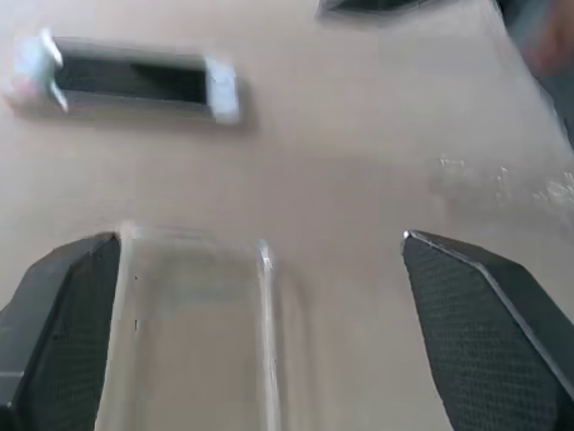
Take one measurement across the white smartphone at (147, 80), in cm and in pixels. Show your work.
Physical span ≈ 12.5 cm
Endpoints: (16, 66), (236, 90)
Span in pixels = √((236 − 16)² + (90 − 66)²) = 221 px
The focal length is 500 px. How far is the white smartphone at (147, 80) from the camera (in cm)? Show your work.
Depth = focal length × physical span / span in pixels = 500 × 12.5 / 221 = 28.3 cm
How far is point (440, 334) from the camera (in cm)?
8.7
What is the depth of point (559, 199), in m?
0.268
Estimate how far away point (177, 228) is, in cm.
21.5
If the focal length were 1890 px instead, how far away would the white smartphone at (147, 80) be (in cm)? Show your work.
Depth = focal length × physical span / span in pixels = 1890 × 12.5 / 221 = 106.9 cm
